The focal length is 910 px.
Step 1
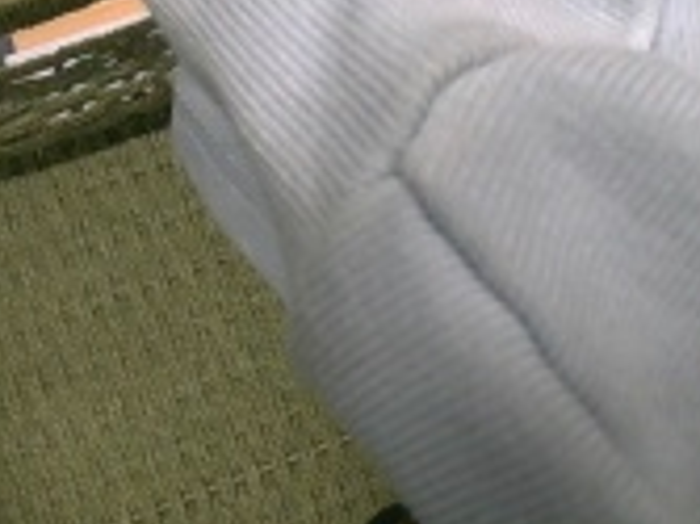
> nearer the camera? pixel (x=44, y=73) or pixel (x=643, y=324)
pixel (x=643, y=324)
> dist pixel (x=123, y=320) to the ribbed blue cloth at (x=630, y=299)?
40.2 cm
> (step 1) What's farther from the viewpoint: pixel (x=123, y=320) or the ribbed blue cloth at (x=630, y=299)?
pixel (x=123, y=320)
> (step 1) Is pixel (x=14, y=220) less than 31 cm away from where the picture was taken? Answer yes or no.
no
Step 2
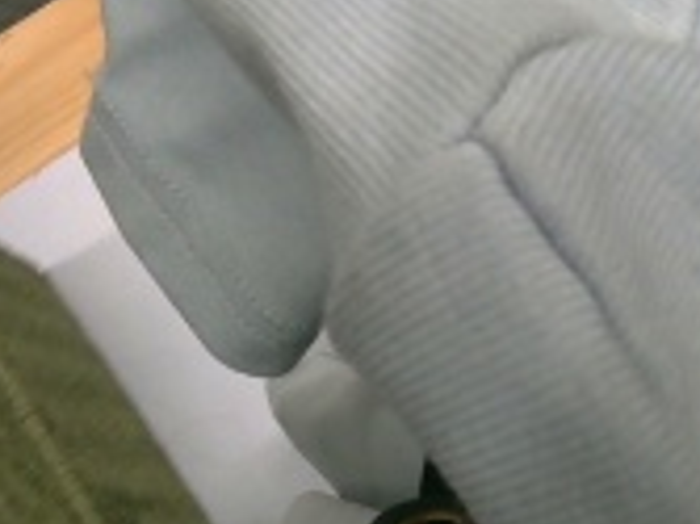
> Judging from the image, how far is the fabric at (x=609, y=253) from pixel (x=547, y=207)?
0.5 cm
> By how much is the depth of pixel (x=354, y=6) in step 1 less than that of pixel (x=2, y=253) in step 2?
37.6 cm
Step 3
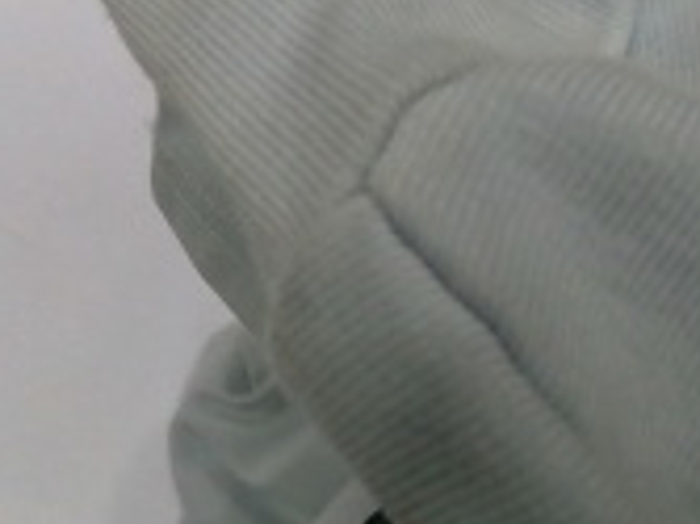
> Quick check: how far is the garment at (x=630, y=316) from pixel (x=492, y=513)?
1.7 cm
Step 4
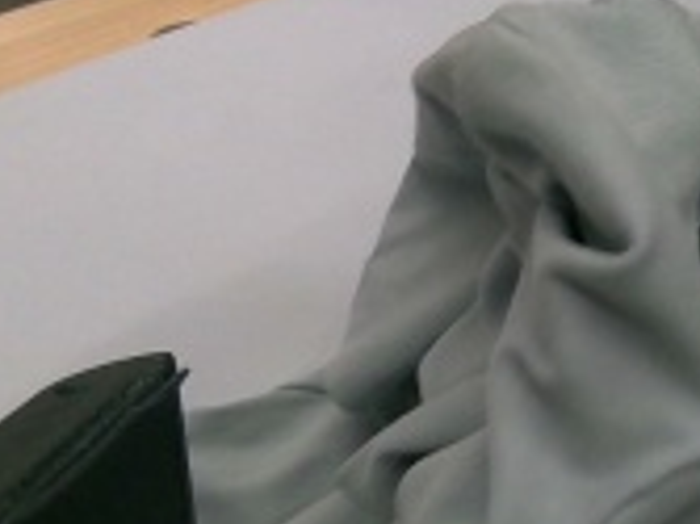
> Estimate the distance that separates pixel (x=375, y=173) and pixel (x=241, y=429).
14.9 cm
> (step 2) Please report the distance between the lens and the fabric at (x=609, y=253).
6.0 cm
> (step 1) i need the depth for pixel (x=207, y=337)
43.7 cm
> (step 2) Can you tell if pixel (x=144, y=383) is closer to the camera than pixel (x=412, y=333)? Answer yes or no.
no
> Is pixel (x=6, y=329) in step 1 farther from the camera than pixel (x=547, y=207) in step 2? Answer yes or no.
yes
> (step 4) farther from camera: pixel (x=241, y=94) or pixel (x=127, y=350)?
pixel (x=241, y=94)
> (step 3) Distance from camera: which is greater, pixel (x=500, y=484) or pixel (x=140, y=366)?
pixel (x=140, y=366)
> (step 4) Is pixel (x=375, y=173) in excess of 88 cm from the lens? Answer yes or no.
no
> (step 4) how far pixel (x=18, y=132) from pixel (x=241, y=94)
9.2 cm
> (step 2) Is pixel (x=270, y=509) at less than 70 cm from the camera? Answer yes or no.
yes
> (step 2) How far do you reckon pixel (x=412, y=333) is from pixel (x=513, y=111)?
1.7 cm
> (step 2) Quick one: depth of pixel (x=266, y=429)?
45.1 cm
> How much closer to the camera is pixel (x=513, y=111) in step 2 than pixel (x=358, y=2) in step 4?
43.0 cm
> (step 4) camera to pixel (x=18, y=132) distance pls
40.4 cm
